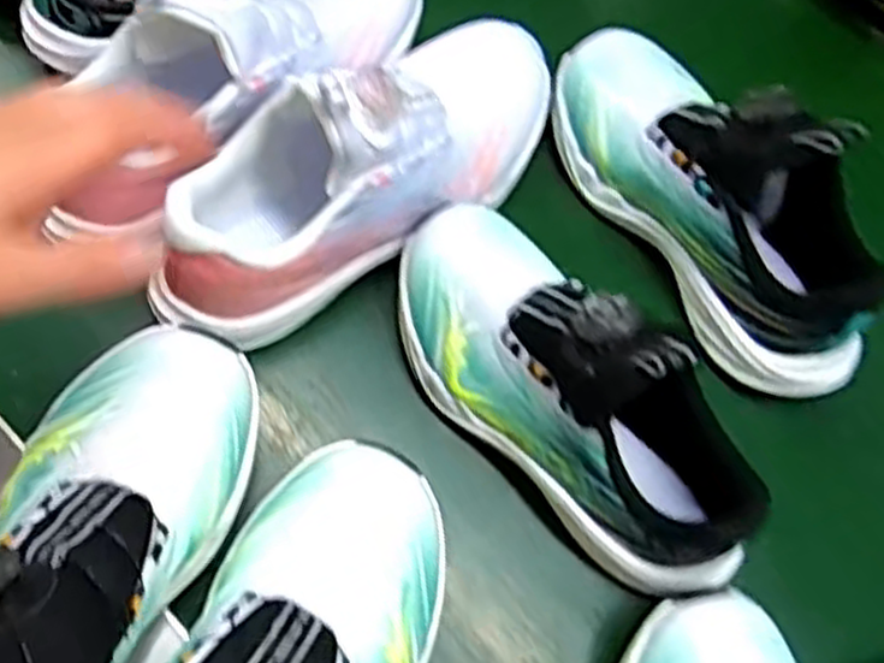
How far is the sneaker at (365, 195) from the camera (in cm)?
46.8
